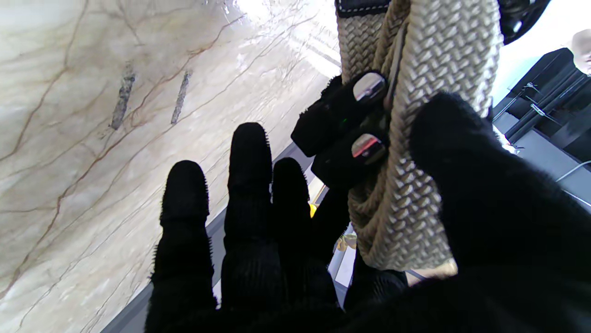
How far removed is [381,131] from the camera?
0.104 metres

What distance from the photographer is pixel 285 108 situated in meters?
0.519

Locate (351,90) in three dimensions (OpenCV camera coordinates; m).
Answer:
(0.025, -0.033, 0.111)

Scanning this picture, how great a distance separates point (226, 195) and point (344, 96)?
0.422 meters

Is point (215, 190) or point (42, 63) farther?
point (215, 190)

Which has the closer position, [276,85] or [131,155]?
[131,155]

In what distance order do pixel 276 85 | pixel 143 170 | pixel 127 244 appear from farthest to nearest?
pixel 276 85 → pixel 127 244 → pixel 143 170

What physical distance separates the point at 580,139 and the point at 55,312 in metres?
4.381

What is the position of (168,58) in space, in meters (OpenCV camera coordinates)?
(-0.090, -0.077, 0.178)

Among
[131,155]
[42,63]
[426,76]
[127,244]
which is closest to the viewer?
[426,76]

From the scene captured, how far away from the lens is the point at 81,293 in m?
0.246

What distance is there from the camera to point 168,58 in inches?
7.01

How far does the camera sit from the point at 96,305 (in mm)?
288

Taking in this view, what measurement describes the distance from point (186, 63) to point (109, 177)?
107 mm

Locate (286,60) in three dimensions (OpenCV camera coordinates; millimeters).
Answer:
(-12, -159, 377)

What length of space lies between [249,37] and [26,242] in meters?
0.239

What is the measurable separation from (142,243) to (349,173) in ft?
0.969

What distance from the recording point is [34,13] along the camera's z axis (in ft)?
0.334

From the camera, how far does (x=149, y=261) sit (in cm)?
35.0

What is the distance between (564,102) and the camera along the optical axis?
2.907m

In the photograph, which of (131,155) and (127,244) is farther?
(127,244)

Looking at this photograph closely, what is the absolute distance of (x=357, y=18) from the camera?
134 millimetres

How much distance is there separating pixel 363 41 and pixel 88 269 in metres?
0.300
